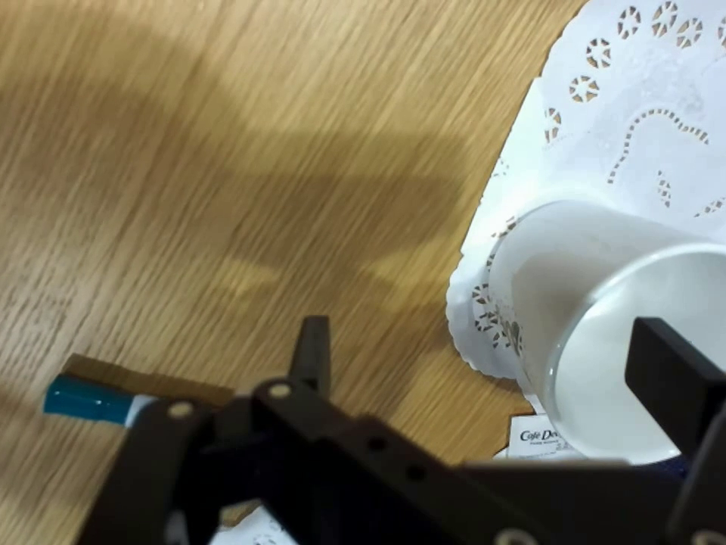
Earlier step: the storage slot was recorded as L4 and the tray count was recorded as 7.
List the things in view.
White cup-like container, lacy white paper, teal and white cylinder, small printed item, dark gripper, wooden surface

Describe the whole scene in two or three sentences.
A dark gripper reaches in over a wood-grain surface, with one of its jaws over the opening of a white cup-like container. White lacy paper lies around the container on the right, and a teal and white cylindrical object sits at the lower left. A small white printed item is next to the container, and soft shadows fall across the wood.

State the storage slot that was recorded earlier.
L4

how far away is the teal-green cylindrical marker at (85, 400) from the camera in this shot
roughly 0.248 m

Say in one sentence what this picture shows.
A dark gripper is positioned at a white cup-like container on a wooden surface, with lacy white paper and a teal-ended cylinder nearby.

